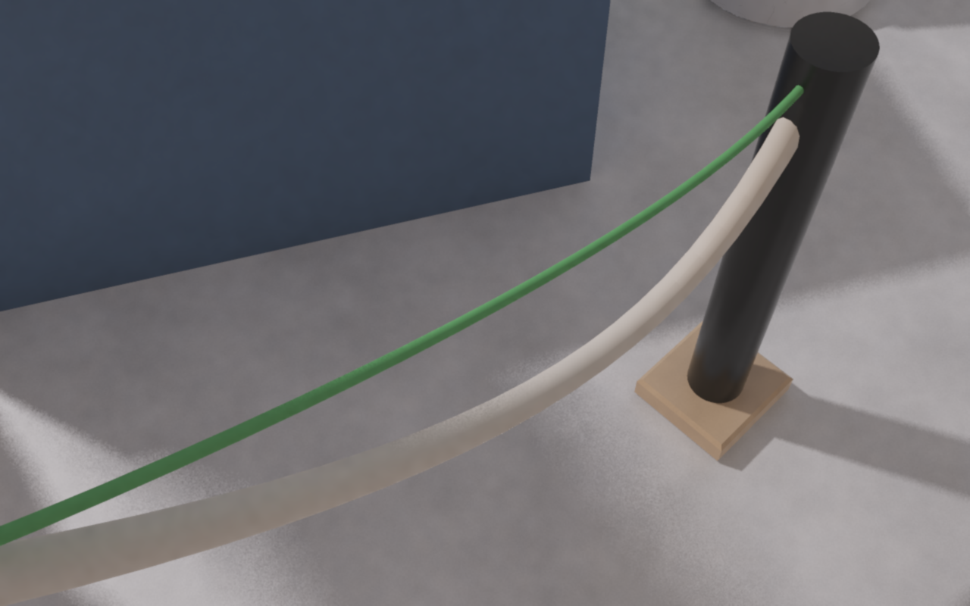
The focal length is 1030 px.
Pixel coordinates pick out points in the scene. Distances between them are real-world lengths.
Point [208, 164] to point [408, 208], how far?
Answer: 4.8 in
Could you estimate how far point [516, 170] is from the camera?
Answer: 23.3 in
What is the depth value of point [208, 164]?
Answer: 20.6 in
Camera distance of point [408, 208]?
Answer: 23.4 in
What is the depth value of point [216, 110]?
Answer: 19.5 in
Compute the depth of point [67, 179] in camera coordinates.
Answer: 19.9 in
please estimate depth for point [86, 41]
Answer: 17.5 in
How far off is point [761, 335] from whoever took this picture?
Answer: 18.4 in
